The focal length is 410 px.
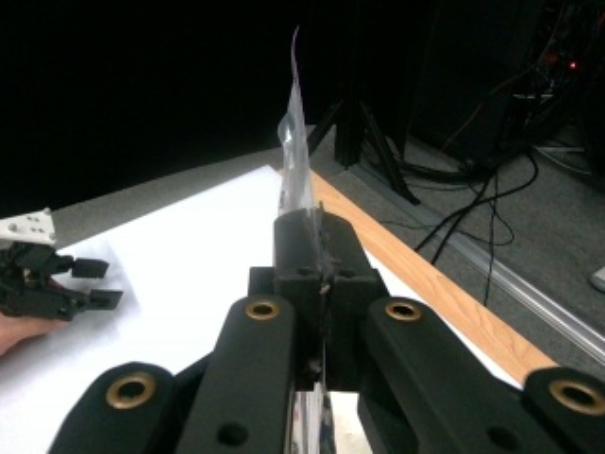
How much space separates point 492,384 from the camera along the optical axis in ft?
0.192

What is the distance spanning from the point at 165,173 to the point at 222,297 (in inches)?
43.98

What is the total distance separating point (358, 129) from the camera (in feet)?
5.497

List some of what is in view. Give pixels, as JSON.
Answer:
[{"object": "film", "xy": [295, 142]}]

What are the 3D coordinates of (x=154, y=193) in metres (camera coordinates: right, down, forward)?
(-0.568, -0.126, 1.523)

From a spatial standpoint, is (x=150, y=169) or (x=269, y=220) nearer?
(x=269, y=220)

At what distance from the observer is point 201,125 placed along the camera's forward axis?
1.445 m

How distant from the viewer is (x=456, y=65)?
143.4 cm

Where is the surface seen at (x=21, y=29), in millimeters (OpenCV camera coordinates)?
(-722, -509, 989)

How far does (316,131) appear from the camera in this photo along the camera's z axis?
161.9 cm

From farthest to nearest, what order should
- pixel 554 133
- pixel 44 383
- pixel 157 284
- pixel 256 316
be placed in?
pixel 554 133, pixel 157 284, pixel 44 383, pixel 256 316

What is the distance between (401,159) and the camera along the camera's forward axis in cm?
165.1

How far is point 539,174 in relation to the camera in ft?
5.575

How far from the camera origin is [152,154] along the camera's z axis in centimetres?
140.8

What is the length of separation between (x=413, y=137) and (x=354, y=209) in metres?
1.399

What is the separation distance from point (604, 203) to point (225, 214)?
1.546m

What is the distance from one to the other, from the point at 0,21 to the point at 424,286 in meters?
1.160

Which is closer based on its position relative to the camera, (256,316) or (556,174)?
(256,316)
